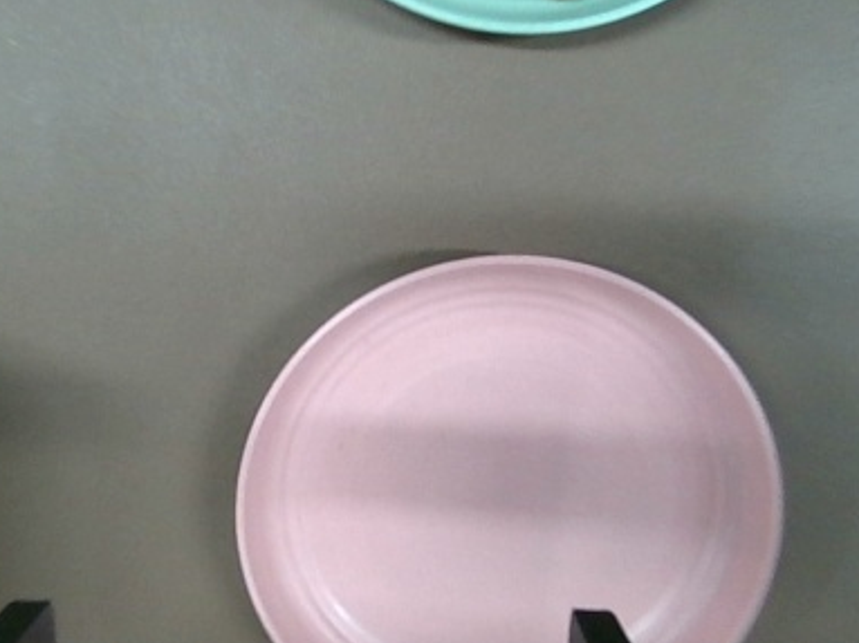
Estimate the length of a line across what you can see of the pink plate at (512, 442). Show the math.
True size ≈ 20.0 cm
Edges: (260, 618), (753, 396)
Size in the image = √((753 − 260)² + (618 − 396)²) = 541 px
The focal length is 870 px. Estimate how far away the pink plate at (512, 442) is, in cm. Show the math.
Depth = focal length × true size / size in the image = 870 × 20.0 / 541 = 32.2 cm
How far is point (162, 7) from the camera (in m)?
0.310
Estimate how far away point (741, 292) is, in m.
0.323
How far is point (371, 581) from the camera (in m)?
0.347
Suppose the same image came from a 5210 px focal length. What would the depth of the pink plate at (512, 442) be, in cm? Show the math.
Depth = focal length × true size / size in the image = 5210 × 20.0 / 541 = 192.6 cm
